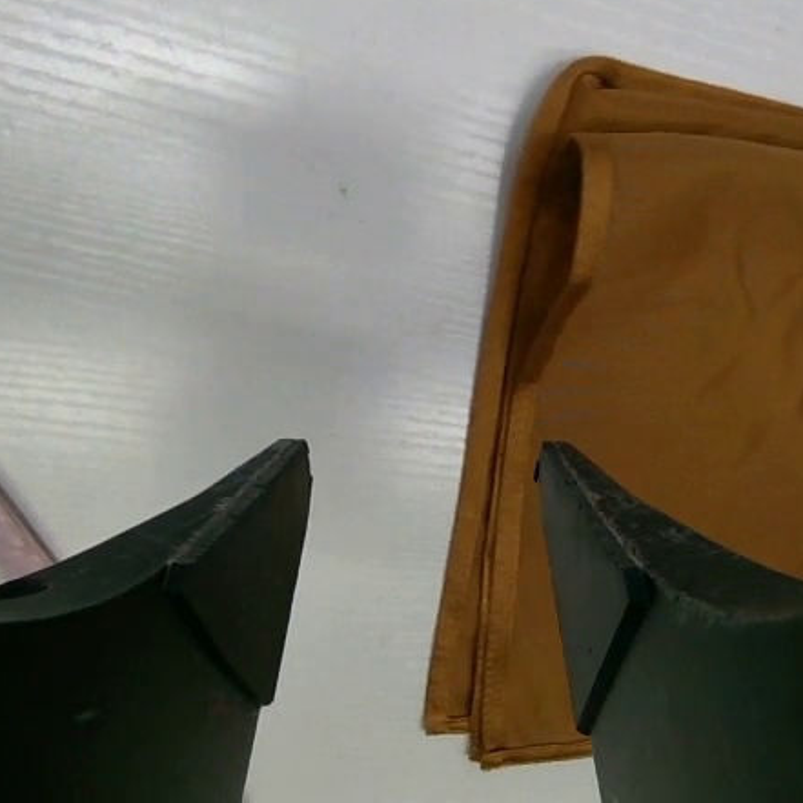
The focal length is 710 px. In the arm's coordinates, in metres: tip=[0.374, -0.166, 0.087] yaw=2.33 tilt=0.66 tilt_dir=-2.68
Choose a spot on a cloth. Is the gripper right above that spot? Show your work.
Cloth: pixel (760, 303)
Spot straight below the gripper: (377, 366)
Offset right in the image ≈ 0.131 m
Offset up in the image ≈ 0.015 m
Image right, in the arm's axes = (cos(yaw), sin(yaw)) = (cos(2.33), sin(2.33)) = (-0.688, 0.725)
Image up, in the arm's axes = (-sin(yaw), cos(yaw)) = (-0.725, -0.688)
Move = offset right × image right + offset up × image up = 0.131 × (-0.688, 0.725) + 0.015 × (-0.725, -0.688) = (-0.101, 0.085) m
Target = tip + move = (0.374, -0.166) + (-0.101, 0.085) = (0.273, -0.081) m
Distance to move = √((-0.101)² + 0.085²) = 0.132 m
Lined up (within 0.02 m)? 0.132 ≥ 0.02, so no
